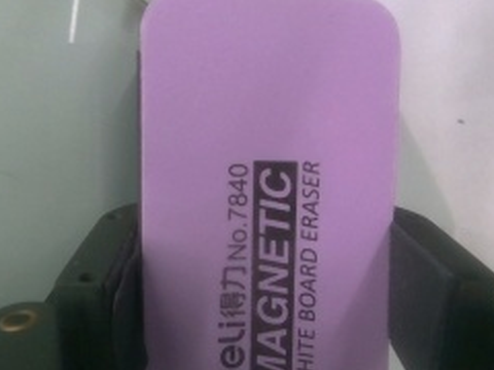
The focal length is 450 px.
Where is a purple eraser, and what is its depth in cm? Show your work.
Pixel: (268, 72)
Edges: (143, 223), (390, 223)
Span in pixels = 390 - 143 = 247 px
Real span ≈ 4.9 cm
Distance from the camera = focal length · real span / span in pixels = 450 · 4.9 / 247 = 8.9 cm
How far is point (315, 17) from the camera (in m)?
0.084
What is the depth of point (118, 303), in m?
0.073
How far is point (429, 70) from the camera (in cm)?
31.4
